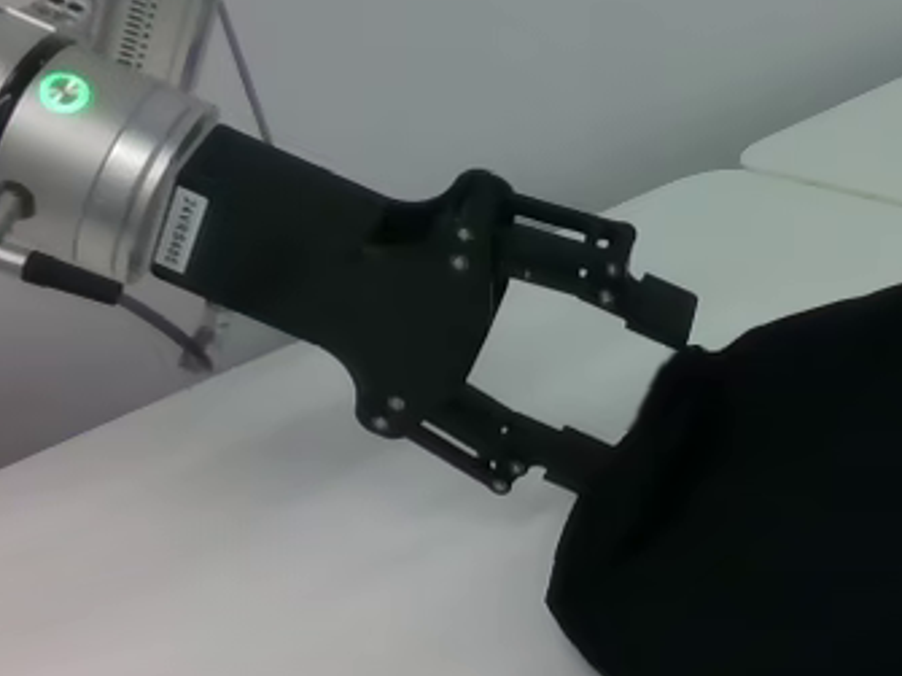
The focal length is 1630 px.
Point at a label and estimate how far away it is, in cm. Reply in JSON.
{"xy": [189, 208], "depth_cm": 49.1}
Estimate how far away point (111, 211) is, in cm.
47.8
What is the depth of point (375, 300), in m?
0.493
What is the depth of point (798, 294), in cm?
66.1
